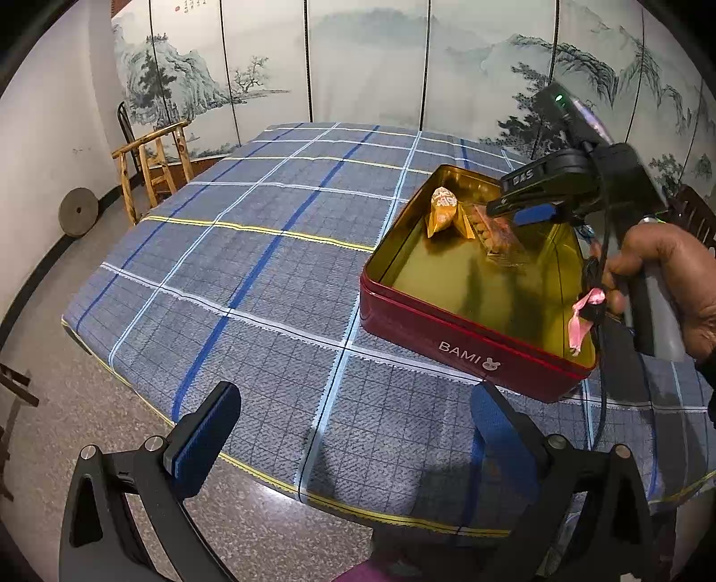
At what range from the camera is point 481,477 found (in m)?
0.135

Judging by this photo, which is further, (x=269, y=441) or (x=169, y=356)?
(x=169, y=356)

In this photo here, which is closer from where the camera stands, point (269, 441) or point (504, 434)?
point (504, 434)

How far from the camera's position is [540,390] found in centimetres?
15.6

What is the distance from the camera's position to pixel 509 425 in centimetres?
7.3

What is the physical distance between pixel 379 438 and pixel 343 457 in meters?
0.025

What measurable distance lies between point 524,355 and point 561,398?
0.252ft

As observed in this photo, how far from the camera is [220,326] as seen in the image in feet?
0.679

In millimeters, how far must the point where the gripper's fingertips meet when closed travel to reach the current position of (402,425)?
59

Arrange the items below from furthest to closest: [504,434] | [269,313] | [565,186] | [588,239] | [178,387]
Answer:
[588,239] > [269,313] > [178,387] > [565,186] > [504,434]

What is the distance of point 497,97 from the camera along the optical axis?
739mm

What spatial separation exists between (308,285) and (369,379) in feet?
0.326

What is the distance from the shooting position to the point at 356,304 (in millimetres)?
222

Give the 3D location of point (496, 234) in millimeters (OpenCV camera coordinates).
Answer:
(148, -74, 258)

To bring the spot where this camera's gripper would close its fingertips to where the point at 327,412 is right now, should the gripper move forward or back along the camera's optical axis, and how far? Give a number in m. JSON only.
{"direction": "forward", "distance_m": 0.036}

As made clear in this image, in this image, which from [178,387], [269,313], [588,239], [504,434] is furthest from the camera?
[588,239]

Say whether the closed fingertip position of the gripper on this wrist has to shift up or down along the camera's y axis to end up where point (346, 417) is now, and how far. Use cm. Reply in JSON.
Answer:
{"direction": "down", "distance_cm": 3.6}

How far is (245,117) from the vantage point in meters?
1.113

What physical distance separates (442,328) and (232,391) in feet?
0.400

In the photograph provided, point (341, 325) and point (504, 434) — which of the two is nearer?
point (504, 434)

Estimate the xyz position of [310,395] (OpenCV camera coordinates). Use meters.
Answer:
(-0.030, 0.060, 0.173)

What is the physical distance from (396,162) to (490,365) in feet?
1.224

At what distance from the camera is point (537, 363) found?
140 millimetres

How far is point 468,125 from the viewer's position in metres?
0.883

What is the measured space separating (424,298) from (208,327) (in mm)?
183

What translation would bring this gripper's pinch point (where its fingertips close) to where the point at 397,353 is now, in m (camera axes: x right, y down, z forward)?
(0.029, 0.000, 0.064)

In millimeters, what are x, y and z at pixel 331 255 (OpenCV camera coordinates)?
(-24, -47, 260)
